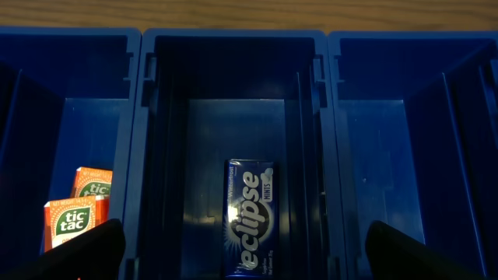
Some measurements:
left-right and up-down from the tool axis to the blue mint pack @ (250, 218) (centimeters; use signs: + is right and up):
0.1, -4.9
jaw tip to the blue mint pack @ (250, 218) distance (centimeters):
7.1
